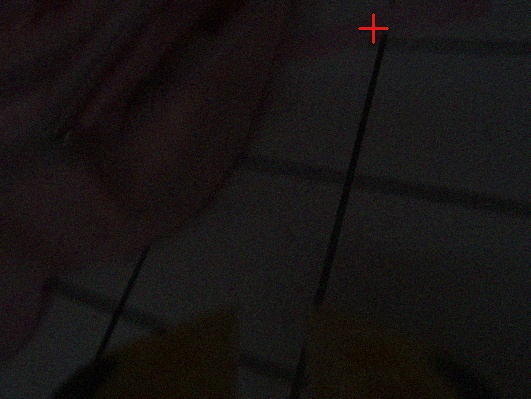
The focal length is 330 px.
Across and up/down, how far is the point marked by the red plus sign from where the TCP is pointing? 6.9 cm right and 7.9 cm up
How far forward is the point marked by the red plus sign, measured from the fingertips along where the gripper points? about 17.6 cm
